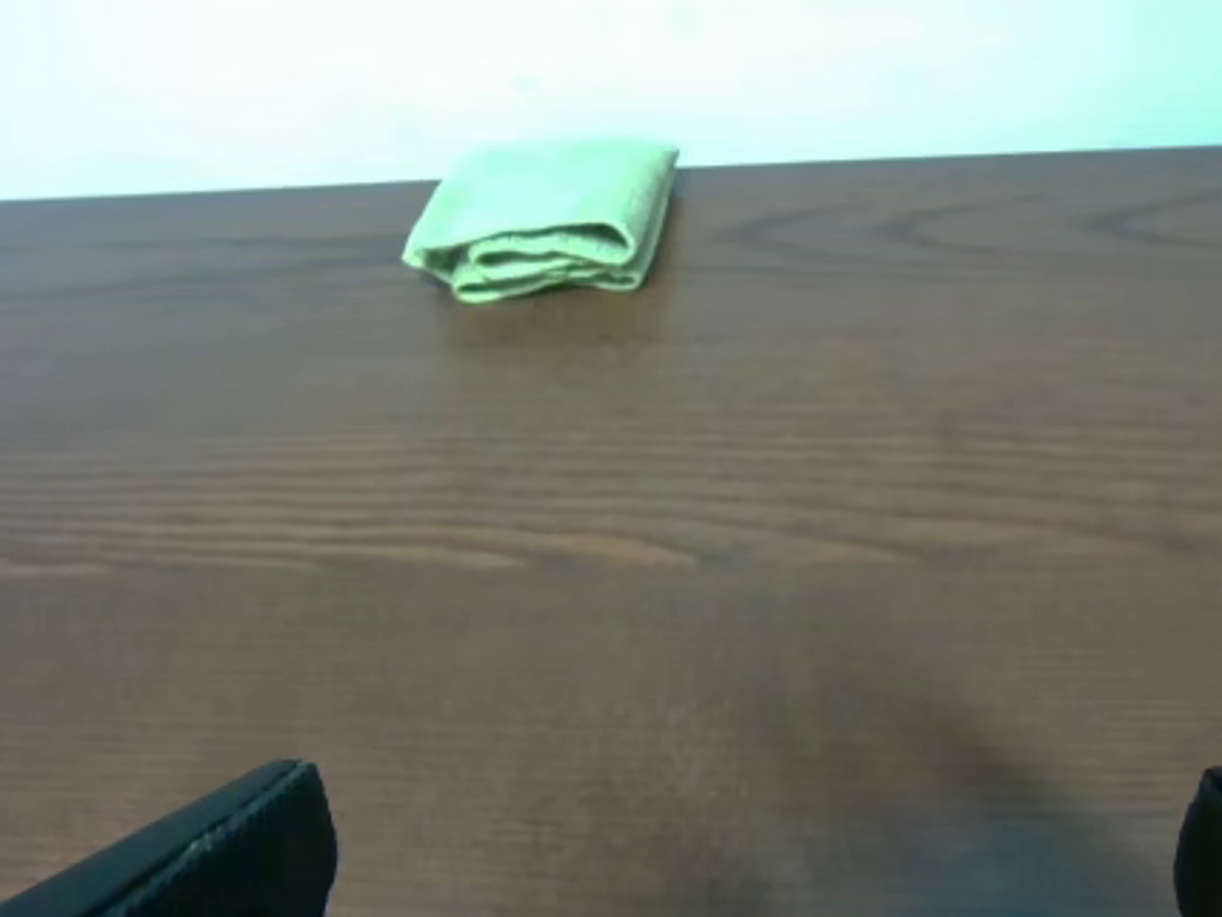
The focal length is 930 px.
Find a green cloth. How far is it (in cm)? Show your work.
Position in the image: (541, 221)
Endpoints: (416, 229), (663, 209)
Apparent span = sqrt((663 - 416)^2 + (229 - 209)^2) = 248 px
Real span ≈ 12.6 cm
Distance = focal length * real span / apparent span = 930 * 12.6 / 248 = 47.2 cm
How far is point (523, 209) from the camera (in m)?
0.463
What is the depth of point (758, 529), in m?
0.339
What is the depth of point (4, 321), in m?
0.497
